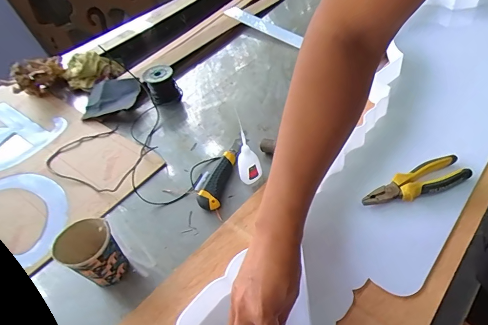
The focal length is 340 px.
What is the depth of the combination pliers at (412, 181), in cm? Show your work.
Edges: (361, 204), (468, 168)
Actual size parallel to the image plane ≈ 18.8 cm
Size in the image = √((468 − 361)² + (204 − 168)²) = 113 px
Distance = focal length × actual size / size in the image = 340 × 18.8 / 113 = 56.6 cm
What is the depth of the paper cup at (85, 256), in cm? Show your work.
Edges: (59, 233), (126, 272)
Actual size parallel to the image plane ≈ 11.7 cm
Size in the image = √((126 − 59)² + (272 − 233)²) = 78 px
Distance = focal length × actual size / size in the image = 340 × 11.7 / 78 = 51.0 cm
